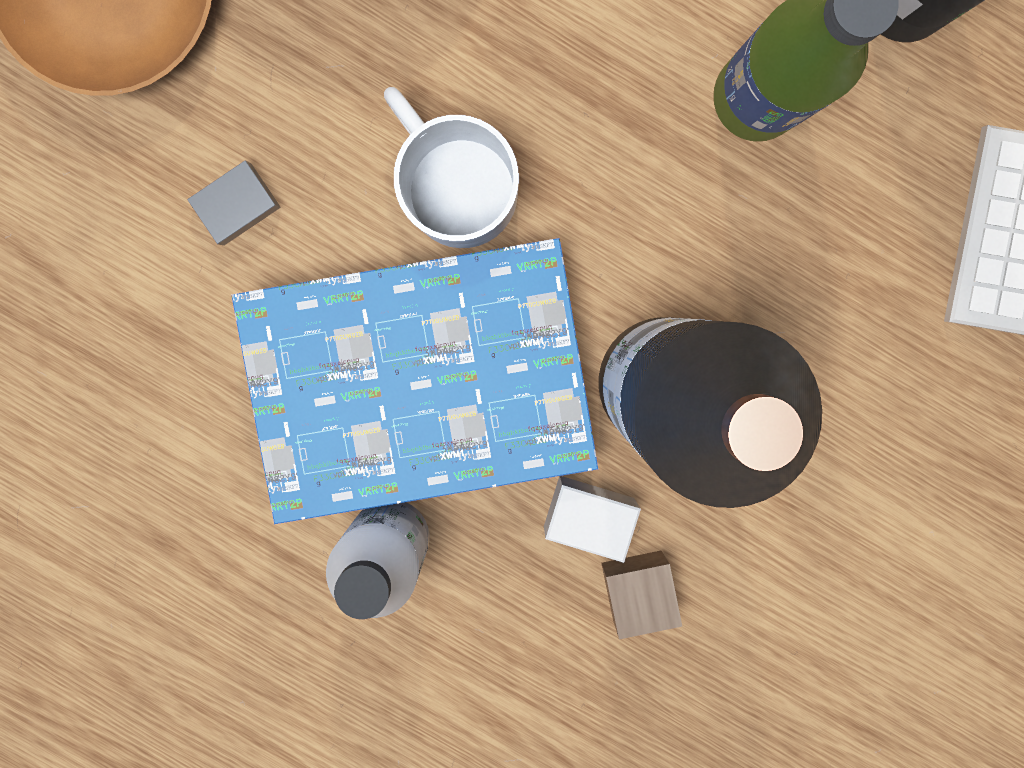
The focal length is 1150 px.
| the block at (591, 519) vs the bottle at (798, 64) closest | The bottle. |
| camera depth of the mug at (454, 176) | 76.0 cm. |
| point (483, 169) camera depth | 76.0 cm. |
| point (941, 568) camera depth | 78.2 cm. |
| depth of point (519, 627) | 78.5 cm. |
